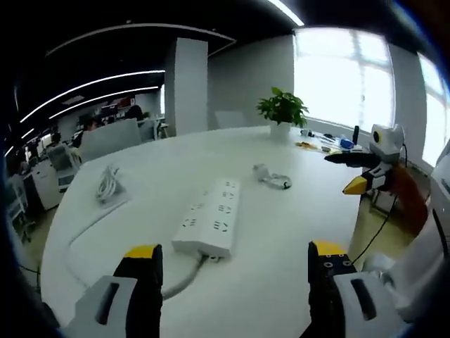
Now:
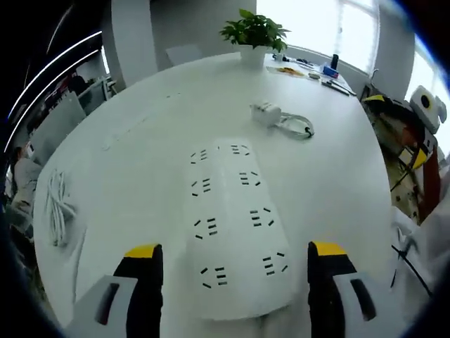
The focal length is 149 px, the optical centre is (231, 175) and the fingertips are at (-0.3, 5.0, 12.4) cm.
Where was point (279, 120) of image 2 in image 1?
[268, 177]
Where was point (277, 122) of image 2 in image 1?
[264, 177]
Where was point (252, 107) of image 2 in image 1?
[253, 167]
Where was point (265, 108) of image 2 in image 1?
[259, 166]
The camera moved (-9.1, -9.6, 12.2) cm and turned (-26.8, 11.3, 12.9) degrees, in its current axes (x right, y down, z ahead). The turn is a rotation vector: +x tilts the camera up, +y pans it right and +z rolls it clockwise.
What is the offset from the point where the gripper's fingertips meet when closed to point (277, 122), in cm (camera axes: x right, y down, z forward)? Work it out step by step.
Match in image 1: (264, 177)
Lens distortion: small
Corrected for the turn = (264, 177) rotated by (26.8, -11.3, -12.9) degrees = (227, 98)
Disparity in x = 227 - 277 = -50 px
Pixels from centre = 227 - 231 = -4 px
Depth = (focal length * move right - pixels from centre * move ahead) / disparity = (149 * (-9.1) - (-4) * 12.2) / (-50) = (-1355.9 - (-48.8)) / (-50) = -1307.1 / (-50) = 26.1 cm
Right of the camera ~ 8.8 cm
Down from the camera ~ -10.2 cm
From the fingertips = (right, down, depth) - fingertips = (8.8, -10.2, 26.1) - (-0.3, 5.0, 12.4) = (9.1, -15.2, 13.7) cm
Between the fingers? no
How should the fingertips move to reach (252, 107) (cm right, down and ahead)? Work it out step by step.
Match in image 1: (253, 167)
Lens distortion: too large to triangulate
Estimated depth ~ 26.1 cm
Right of the camera ~ 4.1 cm
Down from the camera ~ -13.0 cm
From the fingertips = (right, down, depth) - fingertips = (4.1, -13.0, 26.1) - (-0.3, 5.0, 12.4) = (4.4, -18.0, 13.7) cm
Between the fingers? no
